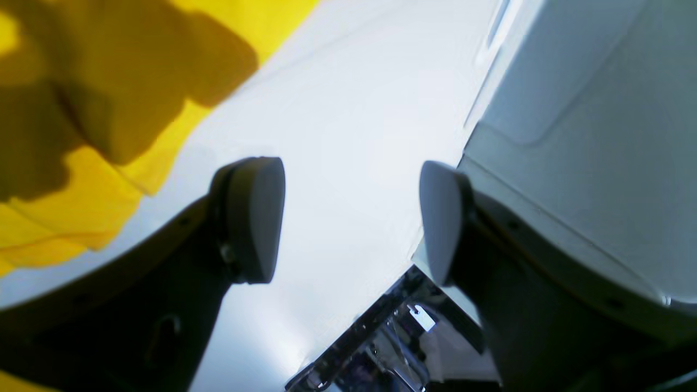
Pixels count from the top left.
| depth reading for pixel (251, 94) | 7 inches. |
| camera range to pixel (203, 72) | 5 inches. |
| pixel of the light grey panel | (588, 136) |
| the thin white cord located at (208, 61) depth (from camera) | Not in the image. |
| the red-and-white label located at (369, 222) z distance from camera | Not in this picture. |
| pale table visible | True. |
